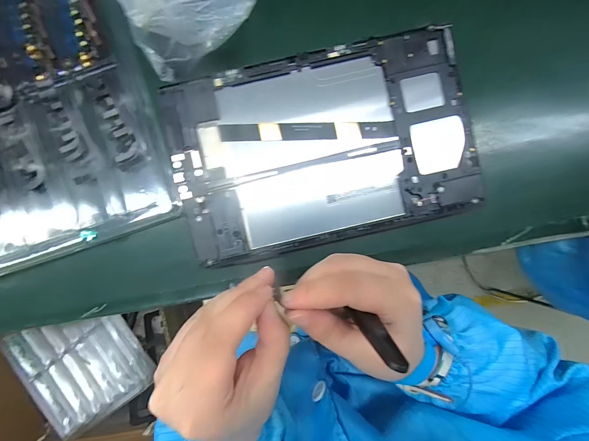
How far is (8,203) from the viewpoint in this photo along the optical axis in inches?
9.54

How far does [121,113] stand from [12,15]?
4.81 inches

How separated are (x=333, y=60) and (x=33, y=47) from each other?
0.845 feet

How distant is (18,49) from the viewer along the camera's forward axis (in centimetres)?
24.2

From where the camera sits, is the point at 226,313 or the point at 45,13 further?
the point at 45,13

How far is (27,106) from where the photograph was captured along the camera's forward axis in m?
0.241

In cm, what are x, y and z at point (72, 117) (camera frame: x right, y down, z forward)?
(-19.2, -8.9, 24.6)

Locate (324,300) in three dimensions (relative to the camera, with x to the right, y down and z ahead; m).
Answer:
(0.016, 0.043, 0.151)

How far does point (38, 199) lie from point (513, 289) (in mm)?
1171

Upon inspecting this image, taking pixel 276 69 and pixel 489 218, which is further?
pixel 489 218

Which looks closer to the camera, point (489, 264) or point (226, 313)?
point (226, 313)

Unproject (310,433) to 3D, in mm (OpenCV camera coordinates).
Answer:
(14, 187, 248)

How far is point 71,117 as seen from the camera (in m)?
0.246

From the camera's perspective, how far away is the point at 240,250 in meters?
0.232

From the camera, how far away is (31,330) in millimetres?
528

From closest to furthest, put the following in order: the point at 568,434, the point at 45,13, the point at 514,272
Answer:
the point at 568,434
the point at 45,13
the point at 514,272

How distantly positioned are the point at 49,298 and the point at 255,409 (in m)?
0.232

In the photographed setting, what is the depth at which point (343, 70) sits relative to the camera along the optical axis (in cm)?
23.1

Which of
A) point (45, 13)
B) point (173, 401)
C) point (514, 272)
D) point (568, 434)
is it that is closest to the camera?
point (173, 401)

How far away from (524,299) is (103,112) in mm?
1099

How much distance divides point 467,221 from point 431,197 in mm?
46

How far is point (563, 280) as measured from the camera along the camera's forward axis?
23.87 inches

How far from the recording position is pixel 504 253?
2.955 feet
